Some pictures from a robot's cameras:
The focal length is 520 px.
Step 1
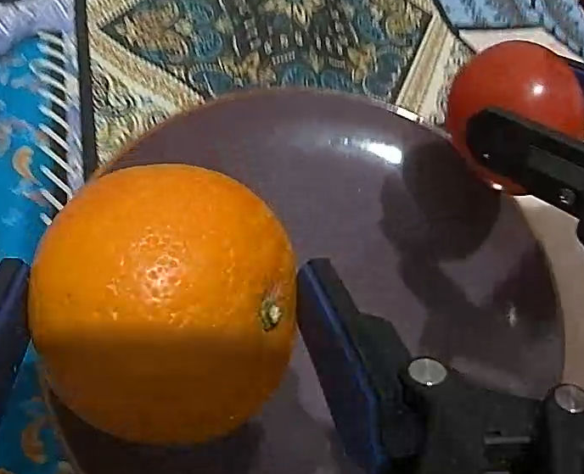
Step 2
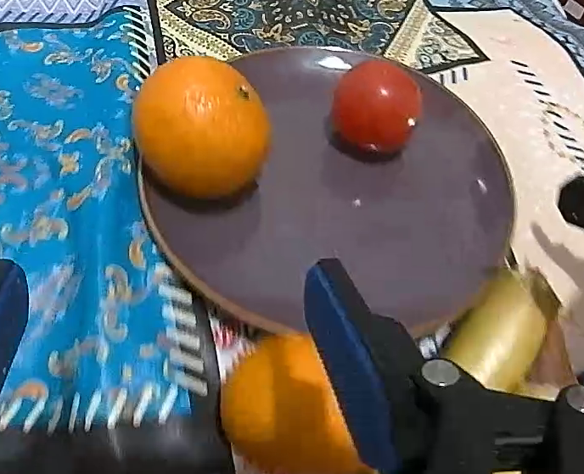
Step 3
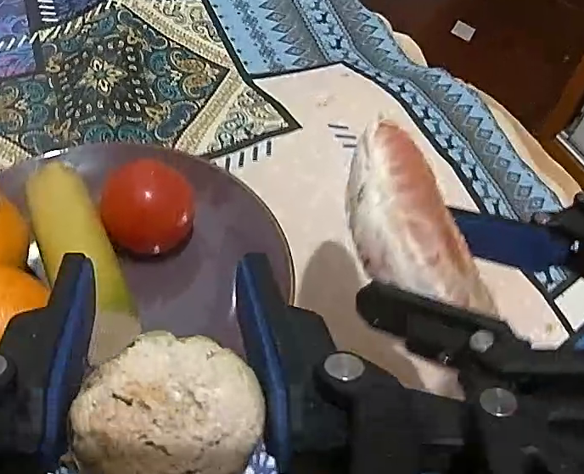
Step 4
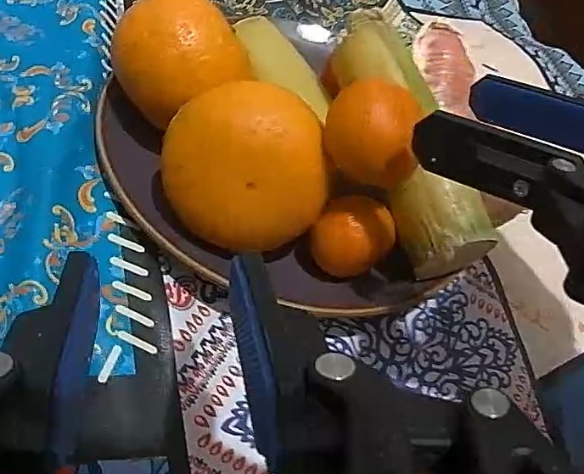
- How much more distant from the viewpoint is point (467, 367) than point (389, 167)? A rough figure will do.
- The gap is 5 centimeters.
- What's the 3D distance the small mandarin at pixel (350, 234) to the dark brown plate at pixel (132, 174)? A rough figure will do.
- About 9 centimeters apart.
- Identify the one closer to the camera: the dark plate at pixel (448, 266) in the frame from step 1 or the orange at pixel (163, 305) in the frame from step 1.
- The orange is closer.
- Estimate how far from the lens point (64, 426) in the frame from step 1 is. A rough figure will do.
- The camera is 14 centimeters from point (64, 426) in the frame from step 1.
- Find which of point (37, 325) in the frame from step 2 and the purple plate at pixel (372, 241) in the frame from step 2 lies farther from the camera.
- The purple plate at pixel (372, 241) in the frame from step 2 is further away.
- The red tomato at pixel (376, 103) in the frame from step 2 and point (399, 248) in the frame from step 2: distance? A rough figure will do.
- Straight line: 7 centimeters.
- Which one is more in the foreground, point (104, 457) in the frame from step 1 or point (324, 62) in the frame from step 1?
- It's point (104, 457) in the frame from step 1.
